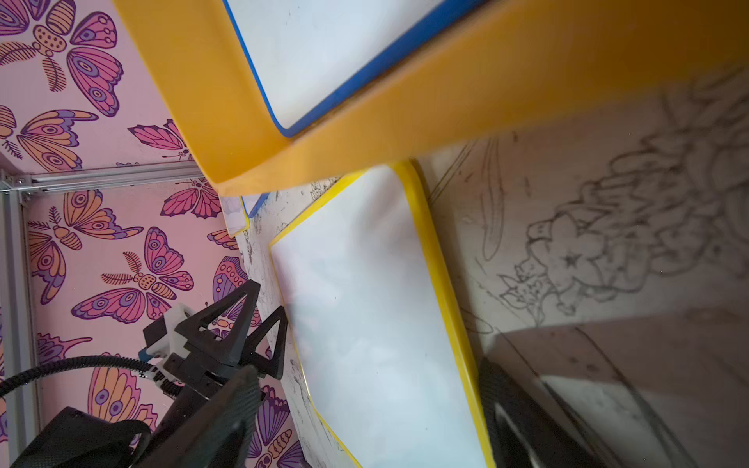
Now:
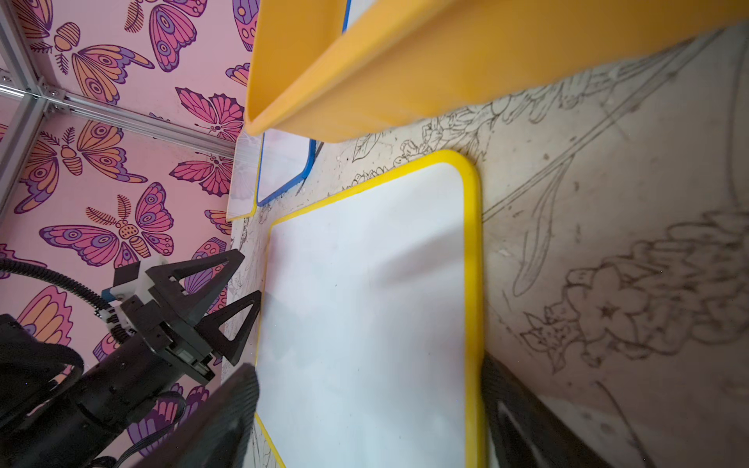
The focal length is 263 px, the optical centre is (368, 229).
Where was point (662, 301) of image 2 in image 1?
[618, 241]
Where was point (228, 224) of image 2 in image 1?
[233, 239]
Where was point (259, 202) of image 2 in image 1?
[249, 214]
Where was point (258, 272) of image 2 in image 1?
[274, 283]
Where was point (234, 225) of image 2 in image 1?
[238, 240]
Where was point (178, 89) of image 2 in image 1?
[131, 129]
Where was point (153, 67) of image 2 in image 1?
[97, 117]
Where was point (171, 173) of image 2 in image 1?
[162, 213]
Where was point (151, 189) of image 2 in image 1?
[150, 235]
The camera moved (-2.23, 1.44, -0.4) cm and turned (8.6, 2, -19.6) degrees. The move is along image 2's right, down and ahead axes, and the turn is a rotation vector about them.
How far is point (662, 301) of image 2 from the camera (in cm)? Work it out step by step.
In image 1: (618, 241)
Lens distortion: small
Corrected for the turn = (618, 241) rotated by (-8.6, -2, 19.6) degrees = (586, 363)
Parallax in x = 586 − 662 = -76 px
Pixels from centre = 586 − 368 = 218 px
Depth = (focal length × move right − pixels from centre × move ahead) ÷ parallax = (263 × (-2.23) − 218 × (-0.4)) ÷ (-76) = (-586.49 − (-87.2)) ÷ (-76) = -499.29 ÷ (-76) = 6.6 cm
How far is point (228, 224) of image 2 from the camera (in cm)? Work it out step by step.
In image 1: (233, 239)
Lens distortion: small
Corrected for the turn = (233, 239) rotated by (-8.6, -2, 19.6) degrees = (219, 230)
Parallax in x = 219 − 228 = -9 px, too small to triangulate
Depth by eye ≈ 70.6 cm
